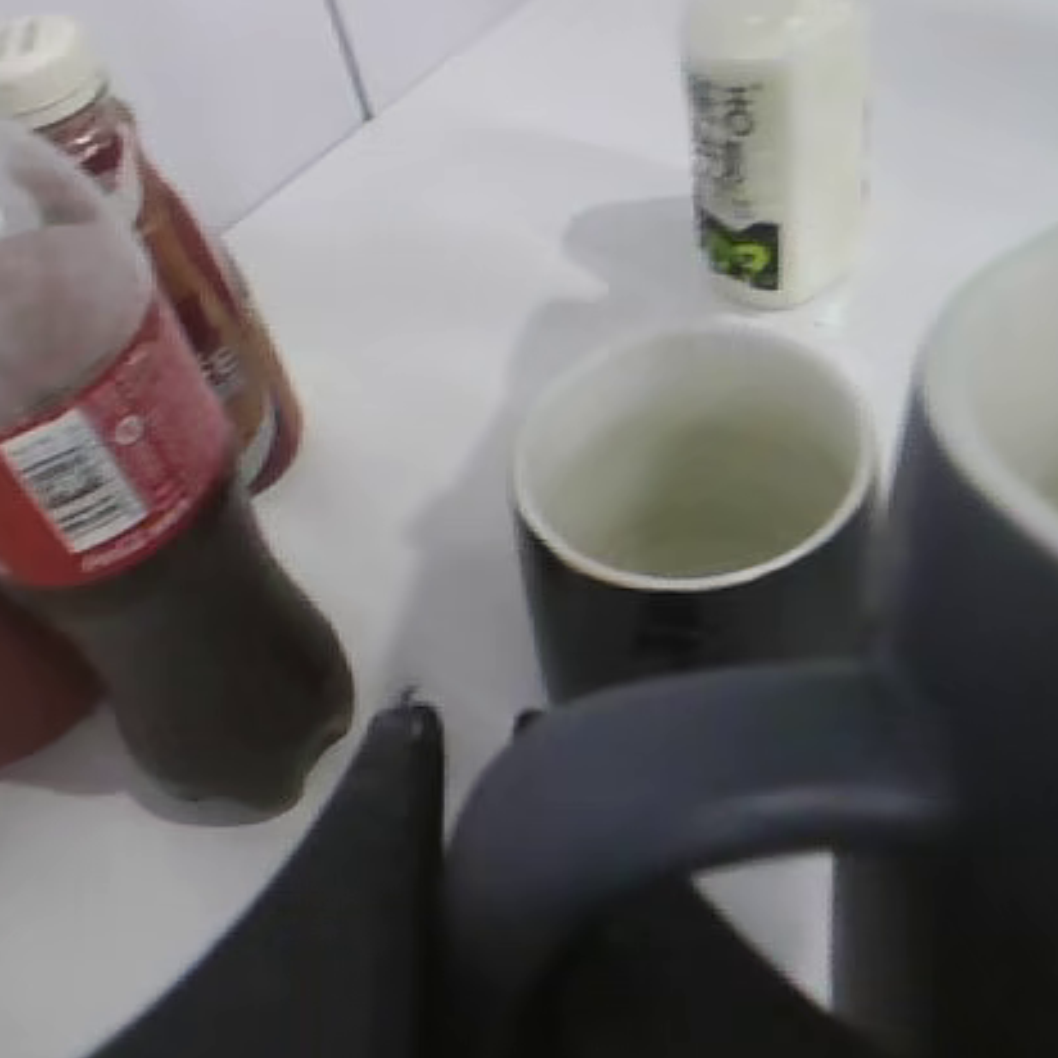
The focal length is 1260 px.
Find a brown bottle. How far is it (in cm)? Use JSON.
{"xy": [42, 78], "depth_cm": 32.8}
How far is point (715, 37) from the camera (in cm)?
38.2
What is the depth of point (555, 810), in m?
0.08
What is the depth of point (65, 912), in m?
0.34
